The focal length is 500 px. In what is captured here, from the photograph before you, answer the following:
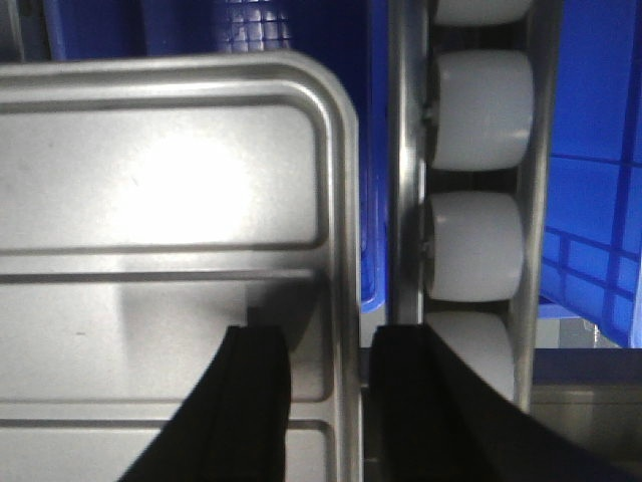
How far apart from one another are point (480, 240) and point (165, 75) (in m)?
0.09

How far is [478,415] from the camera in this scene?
0.07 meters

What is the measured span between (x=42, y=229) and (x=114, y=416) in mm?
57

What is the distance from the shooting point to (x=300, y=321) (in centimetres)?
12.9

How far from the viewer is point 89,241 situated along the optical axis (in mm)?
129

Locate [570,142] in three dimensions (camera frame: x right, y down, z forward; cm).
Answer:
(20.9, -6.9, 41.5)

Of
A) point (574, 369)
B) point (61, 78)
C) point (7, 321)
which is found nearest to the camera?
point (61, 78)

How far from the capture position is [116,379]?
13.9 cm

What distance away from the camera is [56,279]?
0.434 ft

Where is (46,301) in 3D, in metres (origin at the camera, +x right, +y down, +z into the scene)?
(-0.074, 0.021, 0.134)

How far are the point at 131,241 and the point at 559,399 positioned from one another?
164 millimetres

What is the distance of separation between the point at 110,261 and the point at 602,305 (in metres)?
0.40

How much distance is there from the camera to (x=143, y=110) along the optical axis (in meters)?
0.12

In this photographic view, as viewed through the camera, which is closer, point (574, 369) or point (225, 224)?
point (225, 224)

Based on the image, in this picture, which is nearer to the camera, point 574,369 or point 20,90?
point 20,90

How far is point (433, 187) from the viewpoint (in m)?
0.14

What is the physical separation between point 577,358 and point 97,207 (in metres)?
0.19

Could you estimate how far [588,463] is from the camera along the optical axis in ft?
0.20

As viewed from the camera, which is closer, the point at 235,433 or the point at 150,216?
the point at 235,433

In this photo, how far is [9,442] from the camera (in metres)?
0.15

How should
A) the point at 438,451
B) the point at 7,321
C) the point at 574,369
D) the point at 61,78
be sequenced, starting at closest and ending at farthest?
the point at 438,451 < the point at 61,78 < the point at 7,321 < the point at 574,369

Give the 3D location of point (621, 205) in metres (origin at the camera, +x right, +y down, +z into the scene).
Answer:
(0.227, -0.014, 0.374)

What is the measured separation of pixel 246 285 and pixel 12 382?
0.08 meters
